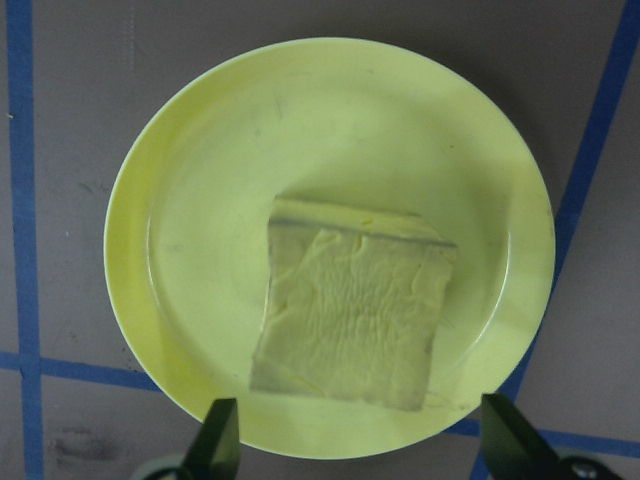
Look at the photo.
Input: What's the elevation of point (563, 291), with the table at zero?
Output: Approximately 0 millimeters.
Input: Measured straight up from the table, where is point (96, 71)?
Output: Approximately 0 millimeters.
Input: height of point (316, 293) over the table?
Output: Approximately 62 millimeters.
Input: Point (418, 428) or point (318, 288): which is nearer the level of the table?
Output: Point (418, 428).
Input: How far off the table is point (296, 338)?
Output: Approximately 62 millimeters.
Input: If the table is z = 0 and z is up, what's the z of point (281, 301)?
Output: Approximately 62 millimeters.
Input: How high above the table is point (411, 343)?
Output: Approximately 61 millimeters.
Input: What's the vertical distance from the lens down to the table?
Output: Approximately 197 millimeters.
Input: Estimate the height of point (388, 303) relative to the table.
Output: Approximately 61 millimeters.
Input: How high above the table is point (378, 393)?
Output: Approximately 62 millimeters.
